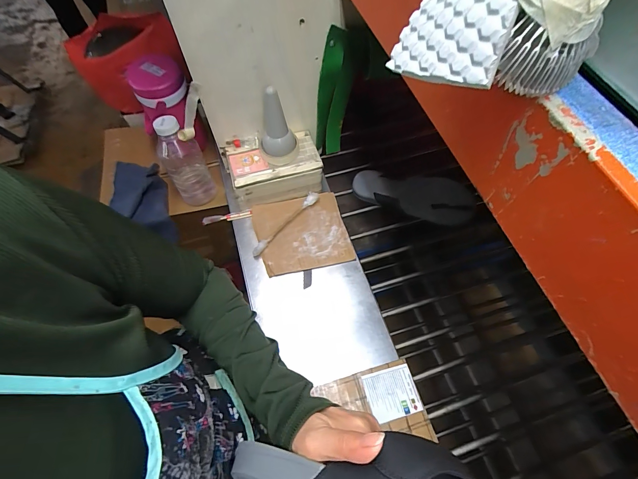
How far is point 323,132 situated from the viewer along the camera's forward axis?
2.500 feet

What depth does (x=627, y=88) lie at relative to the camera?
0.212 metres

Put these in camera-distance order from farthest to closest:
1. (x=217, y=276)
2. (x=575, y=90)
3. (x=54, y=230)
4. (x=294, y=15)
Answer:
(x=294, y=15) > (x=217, y=276) > (x=575, y=90) > (x=54, y=230)

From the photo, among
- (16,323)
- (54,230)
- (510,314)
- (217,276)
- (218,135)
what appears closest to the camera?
(16,323)

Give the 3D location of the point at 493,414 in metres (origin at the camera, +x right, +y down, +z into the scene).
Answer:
(0.455, 0.456, 0.826)

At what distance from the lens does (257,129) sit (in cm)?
69.6

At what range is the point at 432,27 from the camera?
0.210 metres

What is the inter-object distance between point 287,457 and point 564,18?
1.076ft

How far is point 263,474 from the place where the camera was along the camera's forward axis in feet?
0.758

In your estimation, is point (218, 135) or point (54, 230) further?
point (218, 135)

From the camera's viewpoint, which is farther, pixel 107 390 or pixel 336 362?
pixel 336 362

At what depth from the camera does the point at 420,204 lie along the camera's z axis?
73.6 cm

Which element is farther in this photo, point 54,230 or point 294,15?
point 294,15

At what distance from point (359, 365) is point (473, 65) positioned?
50.2 centimetres

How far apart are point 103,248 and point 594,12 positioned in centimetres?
32.2

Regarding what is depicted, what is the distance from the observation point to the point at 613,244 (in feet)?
0.619

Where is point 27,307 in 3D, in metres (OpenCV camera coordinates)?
(-0.157, 0.037, 0.170)

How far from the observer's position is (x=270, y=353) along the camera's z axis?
0.313 metres

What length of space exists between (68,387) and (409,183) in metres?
0.724

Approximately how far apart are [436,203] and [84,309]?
68.3cm

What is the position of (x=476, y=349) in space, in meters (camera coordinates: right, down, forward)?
(0.473, 0.331, 0.948)

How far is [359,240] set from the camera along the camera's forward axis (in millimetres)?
894

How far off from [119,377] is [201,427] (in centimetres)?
7.8
